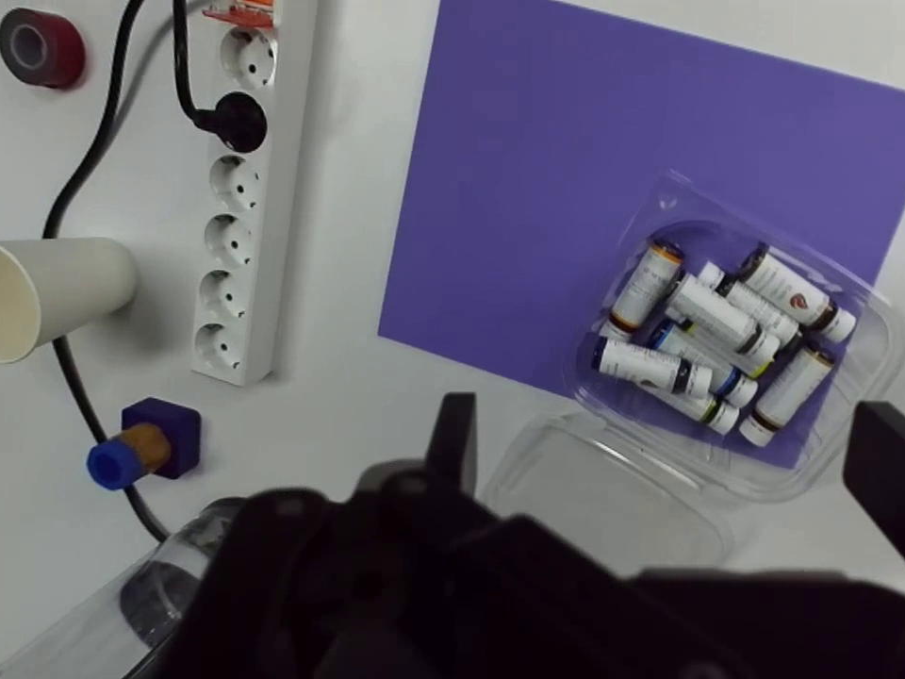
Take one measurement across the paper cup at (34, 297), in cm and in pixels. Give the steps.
Real size ≈ 7.8 cm
Edge pixels: (33, 239), (35, 349)
Size in pixels = √((35 - 33)² + (349 - 239)²) = 110 px
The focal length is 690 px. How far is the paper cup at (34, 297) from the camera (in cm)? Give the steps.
Distance from the camera = focal length · real size / size in pixels = 690 · 7.8 / 110 = 48.9 cm
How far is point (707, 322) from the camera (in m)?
0.441
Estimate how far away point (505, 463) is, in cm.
54.6
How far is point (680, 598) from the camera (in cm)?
9.1
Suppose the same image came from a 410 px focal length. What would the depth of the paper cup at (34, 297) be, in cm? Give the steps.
Distance from the camera = focal length · real size / size in pixels = 410 · 7.8 / 110 = 29.1 cm
